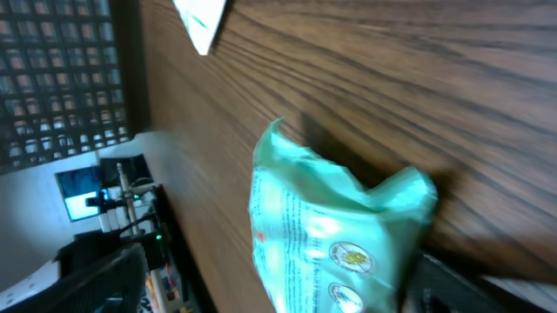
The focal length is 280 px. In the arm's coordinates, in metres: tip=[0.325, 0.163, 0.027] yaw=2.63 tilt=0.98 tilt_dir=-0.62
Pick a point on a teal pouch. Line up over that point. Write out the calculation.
Teal pouch: pixel (335, 230)
Where the gripper would land: (292, 251)
Offset right in the picture ≈ 0.013 m
Offset up in the picture ≈ 0.013 m
Picture right, in the arm's axes = (cos(yaw), sin(yaw)) = (cos(2.63), sin(2.63)) = (-0.872, 0.490)
Picture up, in the arm's axes = (-sin(yaw), cos(yaw)) = (-0.490, -0.872)
Move = offset right × picture right + offset up × picture up = 0.013 × (-0.872, 0.490) + 0.013 × (-0.490, -0.872) = (-0.018, -0.005) m
Goal = tip + move = (0.325, 0.163) + (-0.018, -0.005) = (0.307, 0.158) m
Length of the move = √((-0.018)² + (-0.005)²) = 0.019 m
Already lined up (within 0.02 m)? 0.019 < 0.02, so yes
